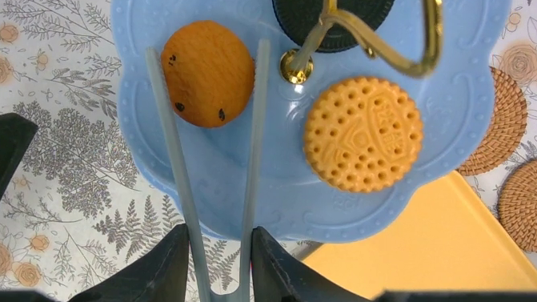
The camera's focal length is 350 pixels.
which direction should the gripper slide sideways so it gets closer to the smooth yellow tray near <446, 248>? right
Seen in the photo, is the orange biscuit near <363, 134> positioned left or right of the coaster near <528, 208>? left
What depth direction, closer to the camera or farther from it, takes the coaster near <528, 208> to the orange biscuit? closer
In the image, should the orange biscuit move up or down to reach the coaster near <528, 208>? down
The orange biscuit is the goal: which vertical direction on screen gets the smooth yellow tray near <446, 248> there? up
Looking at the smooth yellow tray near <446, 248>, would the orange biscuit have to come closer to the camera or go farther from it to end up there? farther
